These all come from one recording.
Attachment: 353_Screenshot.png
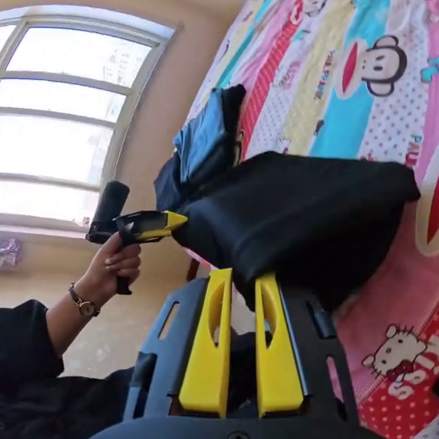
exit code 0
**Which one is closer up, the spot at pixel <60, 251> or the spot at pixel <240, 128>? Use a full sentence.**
When the spot at pixel <60, 251> and the spot at pixel <240, 128> are compared by distance to the camera, the closer is the spot at pixel <240, 128>.

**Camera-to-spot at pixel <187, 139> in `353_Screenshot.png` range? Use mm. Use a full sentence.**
The distance between the lens and the spot at pixel <187, 139> in `353_Screenshot.png` is 917mm.

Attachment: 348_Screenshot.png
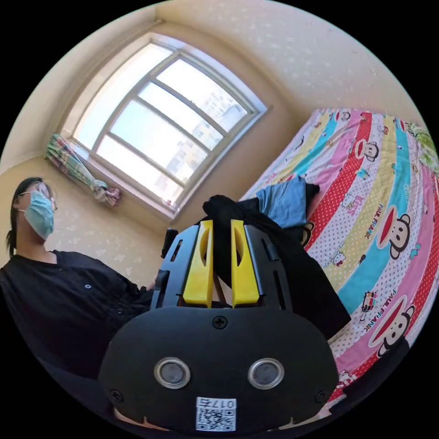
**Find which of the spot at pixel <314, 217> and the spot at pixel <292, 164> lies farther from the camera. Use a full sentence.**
Measured from the camera, the farther of the spot at pixel <314, 217> and the spot at pixel <292, 164> is the spot at pixel <292, 164>.

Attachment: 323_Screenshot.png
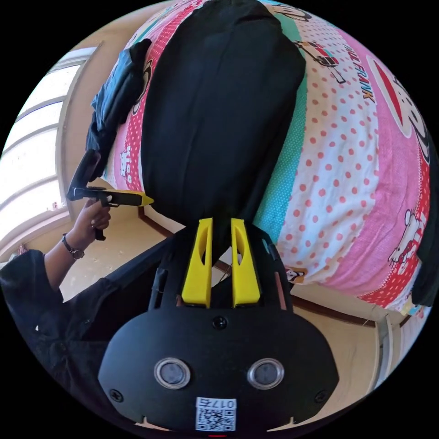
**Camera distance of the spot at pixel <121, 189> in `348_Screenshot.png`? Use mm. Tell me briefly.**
The depth of the spot at pixel <121, 189> in `348_Screenshot.png` is 1183mm.

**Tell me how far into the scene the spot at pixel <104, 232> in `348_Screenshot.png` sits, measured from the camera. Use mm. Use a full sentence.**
The photo places the spot at pixel <104, 232> in `348_Screenshot.png` at a depth of 976mm.

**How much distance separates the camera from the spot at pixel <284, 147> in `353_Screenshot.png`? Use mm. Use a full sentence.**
In camera coordinates, the spot at pixel <284, 147> in `353_Screenshot.png` has a depth of 513mm.

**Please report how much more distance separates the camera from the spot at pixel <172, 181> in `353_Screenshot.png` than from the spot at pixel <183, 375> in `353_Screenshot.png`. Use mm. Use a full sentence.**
Subtracting the depth of the spot at pixel <183, 375> in `353_Screenshot.png` from that of the spot at pixel <172, 181> in `353_Screenshot.png` gives 847mm.

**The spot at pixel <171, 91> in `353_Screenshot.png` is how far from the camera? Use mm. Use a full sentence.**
Looking through the camera, the spot at pixel <171, 91> in `353_Screenshot.png` is about 1535mm away.

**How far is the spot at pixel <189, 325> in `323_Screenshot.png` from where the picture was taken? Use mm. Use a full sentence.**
Seen from the camera, the spot at pixel <189, 325> in `323_Screenshot.png` lies at a depth of 43mm.

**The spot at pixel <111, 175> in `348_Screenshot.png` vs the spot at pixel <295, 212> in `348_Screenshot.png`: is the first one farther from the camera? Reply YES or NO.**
YES

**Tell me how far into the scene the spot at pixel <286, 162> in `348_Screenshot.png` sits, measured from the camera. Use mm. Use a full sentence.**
Looking through the camera, the spot at pixel <286, 162> in `348_Screenshot.png` is about 869mm away.

